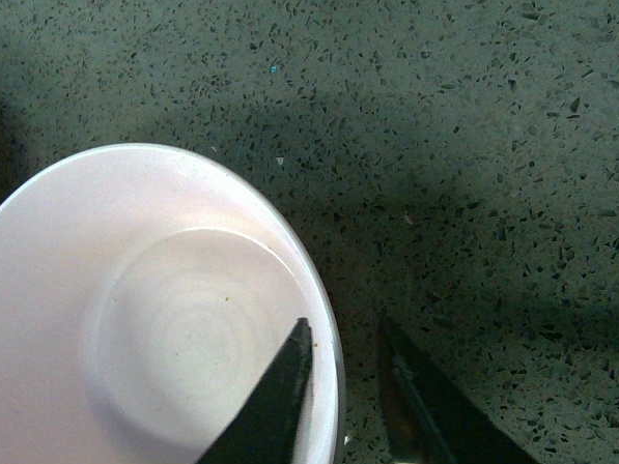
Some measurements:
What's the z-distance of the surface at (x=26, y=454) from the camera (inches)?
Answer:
4.8 inches
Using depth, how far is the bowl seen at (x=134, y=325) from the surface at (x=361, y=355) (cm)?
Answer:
8.0 centimeters
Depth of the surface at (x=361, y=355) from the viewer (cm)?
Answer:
12.5 centimeters
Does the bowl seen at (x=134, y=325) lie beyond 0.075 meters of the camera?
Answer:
yes
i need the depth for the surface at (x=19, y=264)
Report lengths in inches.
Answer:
4.8 inches
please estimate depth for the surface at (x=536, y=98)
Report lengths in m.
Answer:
0.122 meters
